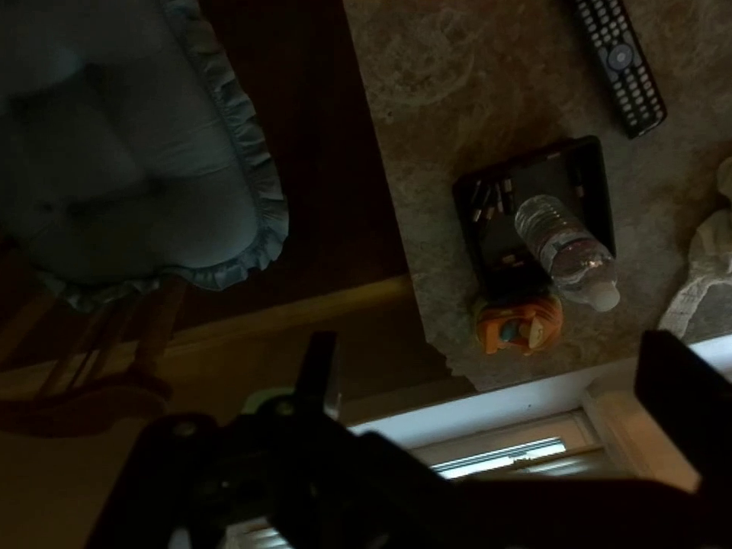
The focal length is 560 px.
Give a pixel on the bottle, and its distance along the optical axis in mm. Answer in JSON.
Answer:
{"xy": [569, 252], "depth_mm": 562}

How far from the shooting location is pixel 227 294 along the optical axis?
4.335ft

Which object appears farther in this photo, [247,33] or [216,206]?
[247,33]

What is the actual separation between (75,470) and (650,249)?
0.965m

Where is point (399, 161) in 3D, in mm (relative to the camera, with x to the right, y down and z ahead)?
(40, -133, 655)

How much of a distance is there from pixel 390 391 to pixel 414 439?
9.2cm

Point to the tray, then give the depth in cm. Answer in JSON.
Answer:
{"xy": [600, 199], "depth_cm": 65.8}

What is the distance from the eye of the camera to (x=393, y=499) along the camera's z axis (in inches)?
3.25

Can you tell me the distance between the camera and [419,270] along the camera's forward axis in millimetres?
731

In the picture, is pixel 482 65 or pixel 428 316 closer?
pixel 482 65

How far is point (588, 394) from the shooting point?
897 mm

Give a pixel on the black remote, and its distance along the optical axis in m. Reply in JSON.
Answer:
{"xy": [619, 58], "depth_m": 0.584}

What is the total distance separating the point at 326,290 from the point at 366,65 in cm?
77.7

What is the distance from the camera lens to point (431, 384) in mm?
963

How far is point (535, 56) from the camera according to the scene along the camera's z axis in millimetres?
605

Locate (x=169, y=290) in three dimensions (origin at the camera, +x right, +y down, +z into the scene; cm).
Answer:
(-27.3, 2.3, 79.1)

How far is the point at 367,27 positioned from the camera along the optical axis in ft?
1.913

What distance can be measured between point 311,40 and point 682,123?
0.677m

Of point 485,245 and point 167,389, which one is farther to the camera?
point 485,245

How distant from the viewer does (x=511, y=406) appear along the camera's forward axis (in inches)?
36.22
